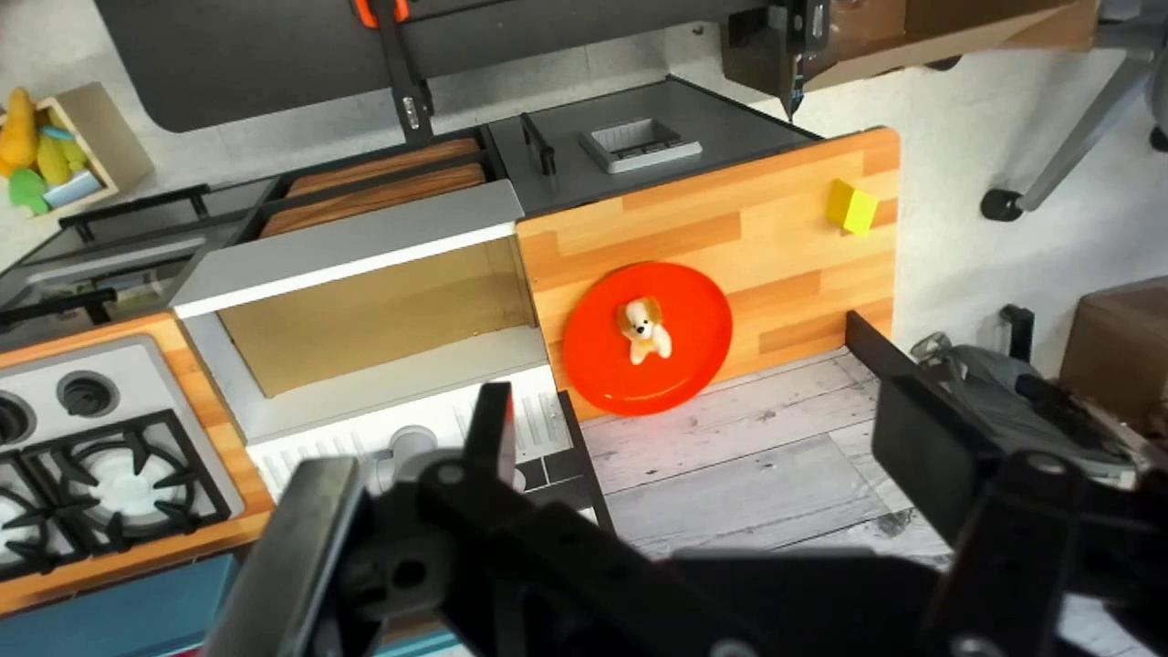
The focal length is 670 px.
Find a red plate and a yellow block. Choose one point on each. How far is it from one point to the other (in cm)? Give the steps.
Red plate: at (592, 364), depth ≈ 70.9 cm
Yellow block: at (852, 206), depth ≈ 66.3 cm
Offset across the image ≈ 30.2 cm
Depth offset = 70.9 − 66.3 = 4.6 cm
Distance = √(offset across the image² + depth offset²) = √(30.2² + 4.6²) = 30.5 cm
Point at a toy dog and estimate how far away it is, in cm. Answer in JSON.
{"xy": [643, 329], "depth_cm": 67.4}
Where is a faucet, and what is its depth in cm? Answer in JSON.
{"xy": [412, 443], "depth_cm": 70.7}
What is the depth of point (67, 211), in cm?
95.7
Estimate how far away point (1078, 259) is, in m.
1.403
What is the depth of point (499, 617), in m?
0.097
